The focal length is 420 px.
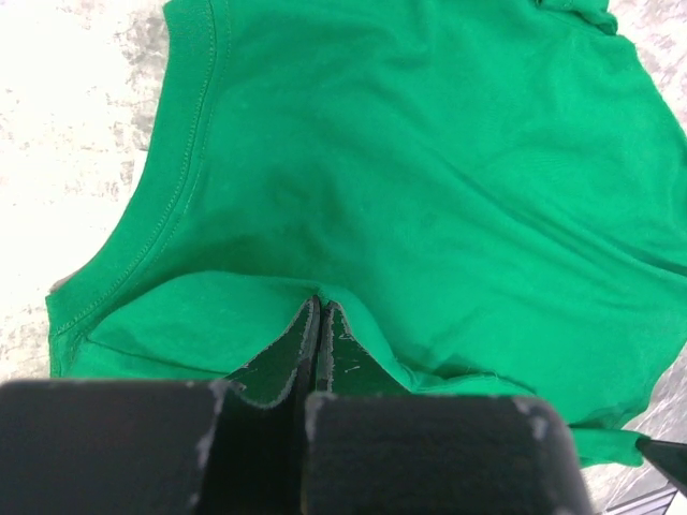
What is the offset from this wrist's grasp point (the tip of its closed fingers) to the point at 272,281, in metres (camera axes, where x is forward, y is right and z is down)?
(0.093, -0.034, -0.005)

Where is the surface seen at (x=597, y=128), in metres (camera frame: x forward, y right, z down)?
(0.309, 0.190, -0.098)

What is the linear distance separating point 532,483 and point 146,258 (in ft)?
0.757

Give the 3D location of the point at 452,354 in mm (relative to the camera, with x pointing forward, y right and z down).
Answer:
(350, 92, 79)

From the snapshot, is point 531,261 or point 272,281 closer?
point 272,281

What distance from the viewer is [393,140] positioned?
0.252 metres

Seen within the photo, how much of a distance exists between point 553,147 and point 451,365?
18.9 cm

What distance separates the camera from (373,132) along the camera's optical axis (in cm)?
24.6

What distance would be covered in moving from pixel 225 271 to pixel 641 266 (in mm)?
373

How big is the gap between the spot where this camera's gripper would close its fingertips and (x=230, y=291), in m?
0.101

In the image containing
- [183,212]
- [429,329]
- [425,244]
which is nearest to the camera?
[183,212]

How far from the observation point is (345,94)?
23.0 cm

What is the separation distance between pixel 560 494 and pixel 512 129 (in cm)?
29.1

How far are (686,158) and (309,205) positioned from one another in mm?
343

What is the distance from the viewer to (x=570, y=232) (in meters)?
0.340

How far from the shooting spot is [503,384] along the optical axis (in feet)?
1.276

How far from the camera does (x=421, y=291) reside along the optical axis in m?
0.309

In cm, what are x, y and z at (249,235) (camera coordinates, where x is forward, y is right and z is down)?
(24.5, -5.4, -1.4)

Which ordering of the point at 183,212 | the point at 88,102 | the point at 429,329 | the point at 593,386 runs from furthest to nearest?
the point at 593,386
the point at 429,329
the point at 183,212
the point at 88,102

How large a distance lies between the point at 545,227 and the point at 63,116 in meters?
0.321

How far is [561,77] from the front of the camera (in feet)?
0.912

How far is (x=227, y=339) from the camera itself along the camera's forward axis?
0.233 meters

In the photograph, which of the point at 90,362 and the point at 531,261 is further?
the point at 531,261

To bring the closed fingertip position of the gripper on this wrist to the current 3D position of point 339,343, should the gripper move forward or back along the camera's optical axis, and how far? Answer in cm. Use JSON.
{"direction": "back", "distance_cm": 4.8}

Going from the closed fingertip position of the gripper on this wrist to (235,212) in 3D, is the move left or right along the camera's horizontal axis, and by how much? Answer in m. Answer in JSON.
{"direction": "left", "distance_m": 0.054}

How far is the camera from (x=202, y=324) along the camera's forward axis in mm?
230

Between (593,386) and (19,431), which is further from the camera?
(593,386)
